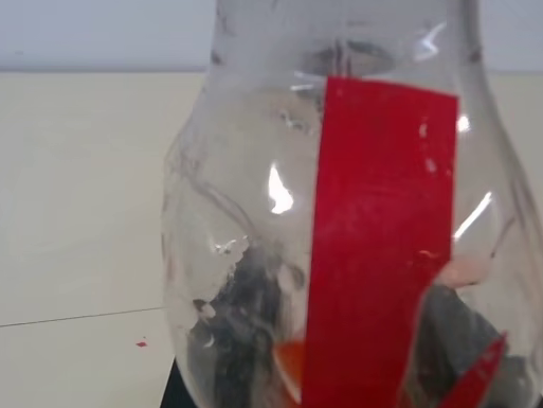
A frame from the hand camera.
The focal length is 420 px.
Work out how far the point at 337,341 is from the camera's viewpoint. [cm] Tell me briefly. It's roughly 6.5 cm from the lens.
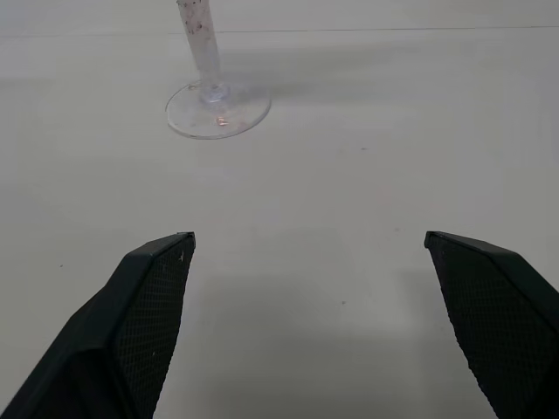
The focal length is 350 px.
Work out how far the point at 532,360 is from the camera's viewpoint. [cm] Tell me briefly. It's roughly 6.2 cm from the lens.
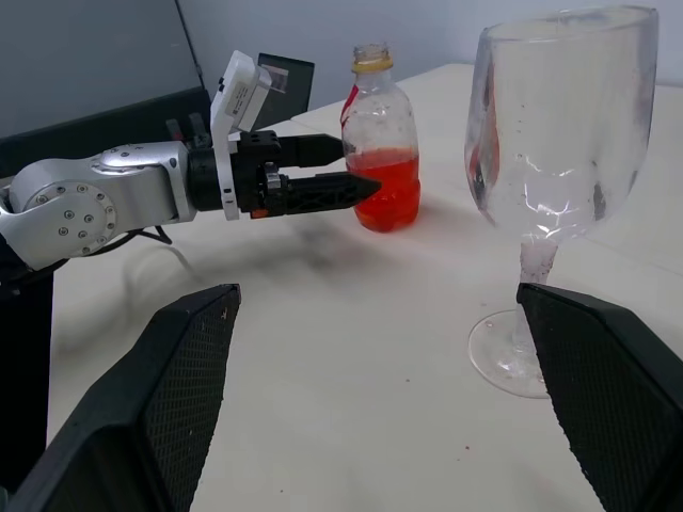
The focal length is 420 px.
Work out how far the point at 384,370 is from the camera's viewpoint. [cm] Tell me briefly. It's roughly 25.0 cm from the lens.
